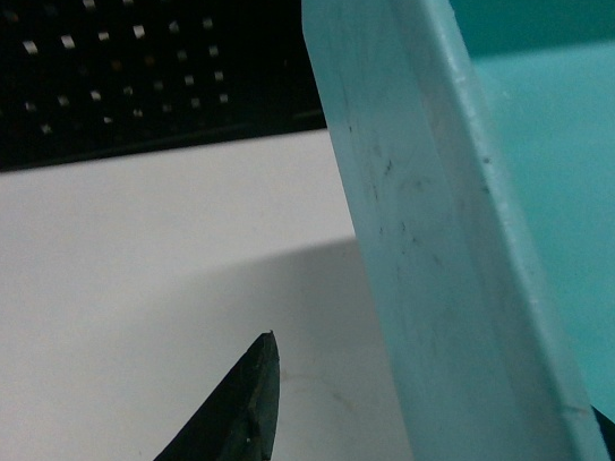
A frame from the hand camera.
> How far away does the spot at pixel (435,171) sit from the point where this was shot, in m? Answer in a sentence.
Along the camera's viewing axis, the spot at pixel (435,171) is 0.063 m out.
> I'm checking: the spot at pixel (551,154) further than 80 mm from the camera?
Yes.
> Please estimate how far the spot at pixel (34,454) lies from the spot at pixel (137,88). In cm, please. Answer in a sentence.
In the real scene, the spot at pixel (34,454) and the spot at pixel (137,88) are separated by 36.1 cm, point to point.
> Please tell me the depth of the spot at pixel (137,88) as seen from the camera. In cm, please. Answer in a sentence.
The spot at pixel (137,88) has a depth from the camera of 49.1 cm.
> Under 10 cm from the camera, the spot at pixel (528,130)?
No.
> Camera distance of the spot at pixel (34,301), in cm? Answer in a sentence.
Measured from the camera, the spot at pixel (34,301) is 29.8 cm away.
